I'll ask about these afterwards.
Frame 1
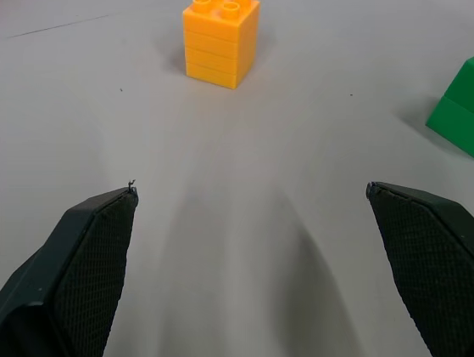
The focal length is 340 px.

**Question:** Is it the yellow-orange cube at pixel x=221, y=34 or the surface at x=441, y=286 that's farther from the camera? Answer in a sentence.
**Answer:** The yellow-orange cube at pixel x=221, y=34 is more distant.

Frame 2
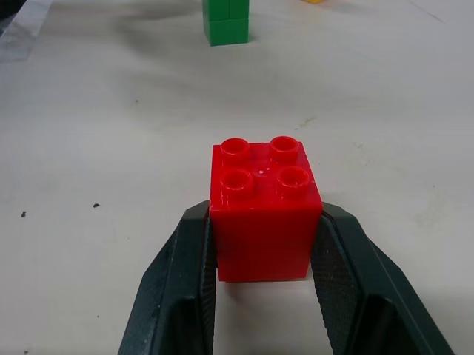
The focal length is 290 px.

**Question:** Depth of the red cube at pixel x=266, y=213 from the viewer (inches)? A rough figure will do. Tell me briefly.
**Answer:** Depth: 3 inches.

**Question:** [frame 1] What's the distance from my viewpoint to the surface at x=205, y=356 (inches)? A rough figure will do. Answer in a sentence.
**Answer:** The camera is 4 inches from the surface at x=205, y=356.

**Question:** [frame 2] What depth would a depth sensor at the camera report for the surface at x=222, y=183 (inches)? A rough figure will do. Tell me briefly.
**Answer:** Approximately 3 inches.

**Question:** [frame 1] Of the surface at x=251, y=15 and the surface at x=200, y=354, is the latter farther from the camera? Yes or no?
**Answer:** no

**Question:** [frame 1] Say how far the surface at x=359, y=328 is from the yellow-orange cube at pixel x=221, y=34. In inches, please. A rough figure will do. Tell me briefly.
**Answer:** Just about 6 inches.

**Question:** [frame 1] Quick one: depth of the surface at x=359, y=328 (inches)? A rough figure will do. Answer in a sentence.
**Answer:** The surface at x=359, y=328 sits about 4 inches away.

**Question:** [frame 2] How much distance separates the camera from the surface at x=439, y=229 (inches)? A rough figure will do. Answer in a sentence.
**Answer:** The camera is 4 inches from the surface at x=439, y=229.

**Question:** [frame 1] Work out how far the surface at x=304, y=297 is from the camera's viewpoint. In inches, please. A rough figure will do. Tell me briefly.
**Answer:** Close to 5 inches.

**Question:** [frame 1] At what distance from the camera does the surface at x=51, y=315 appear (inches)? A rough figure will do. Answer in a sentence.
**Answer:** It's about 2 inches away.

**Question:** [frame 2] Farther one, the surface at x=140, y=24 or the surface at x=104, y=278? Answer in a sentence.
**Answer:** My answer is the surface at x=140, y=24.

